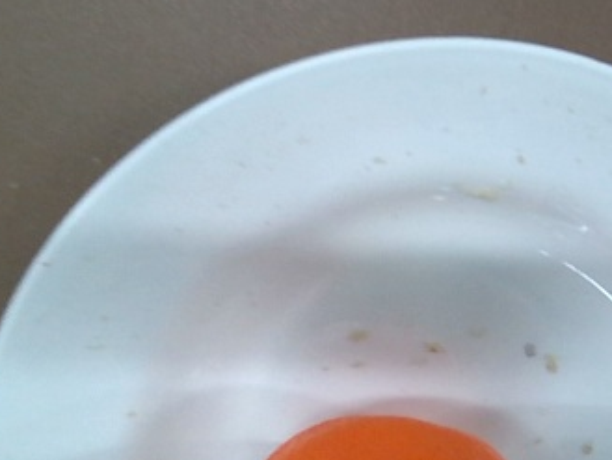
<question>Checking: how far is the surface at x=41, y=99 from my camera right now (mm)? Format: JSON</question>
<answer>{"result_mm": 199}</answer>
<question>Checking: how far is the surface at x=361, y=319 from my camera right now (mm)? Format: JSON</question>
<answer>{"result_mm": 194}</answer>
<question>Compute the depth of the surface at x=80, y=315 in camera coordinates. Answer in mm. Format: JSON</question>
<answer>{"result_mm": 176}</answer>
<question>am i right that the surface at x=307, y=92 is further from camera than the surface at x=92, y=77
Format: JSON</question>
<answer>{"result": false}</answer>
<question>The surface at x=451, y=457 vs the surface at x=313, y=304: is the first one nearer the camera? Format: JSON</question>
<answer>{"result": true}</answer>
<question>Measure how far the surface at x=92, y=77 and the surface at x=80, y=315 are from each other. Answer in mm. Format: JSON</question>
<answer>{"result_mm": 63}</answer>
